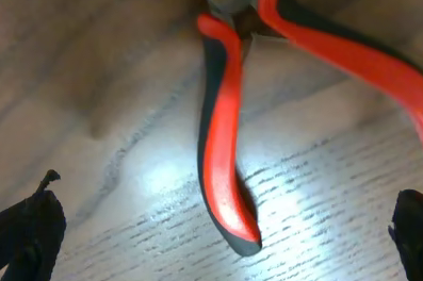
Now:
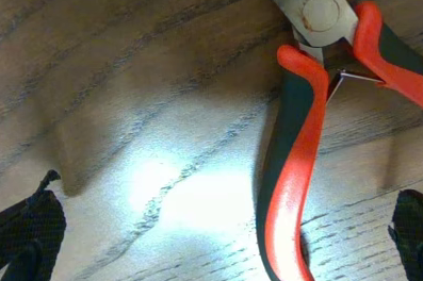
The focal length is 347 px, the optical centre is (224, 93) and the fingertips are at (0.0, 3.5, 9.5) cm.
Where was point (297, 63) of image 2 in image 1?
[212, 29]
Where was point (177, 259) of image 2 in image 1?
[140, 216]
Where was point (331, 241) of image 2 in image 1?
[274, 194]
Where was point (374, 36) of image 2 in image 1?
[273, 3]
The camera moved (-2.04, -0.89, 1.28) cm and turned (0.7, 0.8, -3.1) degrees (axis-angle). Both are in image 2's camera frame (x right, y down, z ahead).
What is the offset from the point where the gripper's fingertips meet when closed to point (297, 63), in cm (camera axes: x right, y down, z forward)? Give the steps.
Same point in image 1: (212, 29)
Lens distortion: small
Corrected for the turn = (212, 29) rotated by (-0.7, -0.8, 3.1) degrees = (211, 33)
Disparity in x = 211 - 297 = -86 px
Pixels from centre = 211 - 224 = -13 px
Depth = (focal length * move right - pixels from centre * move ahead) / disparity = (347 * (-2.04) - (-13) * 1.28) / (-86) = (-707.88 - (-16.64)) / (-86) = -691.24 / (-86) = 8.0 cm
Right of the camera = (x - centre x) * depth / focal length = (297 - 224) * 8.0 / 347 = 1.7 cm
Down from the camera = (y - centre y) * depth / focal length = (63 - 93) * 8.0 / 347 = -0.7 cm
Offset = (right, down, depth) - fingertips = (1.7, -0.7, 8.0) - (0.0, 3.5, 9.5) = (1.7, -4.2, -1.5) cm
Between the fingers? no
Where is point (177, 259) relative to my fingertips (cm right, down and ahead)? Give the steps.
Same point in image 1: (140, 216)
Lens distortion: small
Corrected for the turn = (140, 216) rotated by (-0.7, -0.8, 3.1) degrees = (128, 216)
Disparity in x = 128 - 177 = -49 px
Pixels from centre = 128 - 224 = -96 px
Depth = (focal length * move right - pixels from centre * move ahead) / disparity = (347 * (-2.04) - (-96) * 1.28) / (-49) = (-707.88 - (-122.88)) / (-49) = -585 / (-49) = 11.9 cm
Right of the camera = (x - centre x) * depth / focal length = (177 - 224) * 11.9 / 347 = -1.6 cm
Down from the camera = (y - centre y) * depth / focal length = (259 - 93) * 11.9 / 347 = 5.7 cm
Offset = (right, down, depth) - fingertips = (-1.6, 5.7, 11.9) - (0.0, 3.5, 9.5) = (-1.6, 2.2, 2.4) cm
Between the fingers? no
